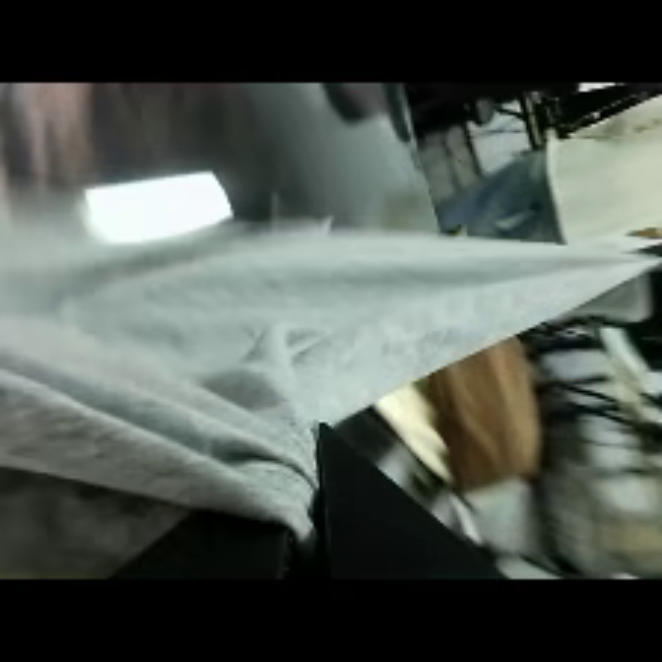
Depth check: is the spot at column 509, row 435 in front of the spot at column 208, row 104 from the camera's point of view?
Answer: no
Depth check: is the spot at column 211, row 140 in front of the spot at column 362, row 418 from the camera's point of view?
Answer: yes
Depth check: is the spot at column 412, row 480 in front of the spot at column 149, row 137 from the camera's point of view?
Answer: no
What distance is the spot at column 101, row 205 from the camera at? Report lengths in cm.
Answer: 52.9 centimetres
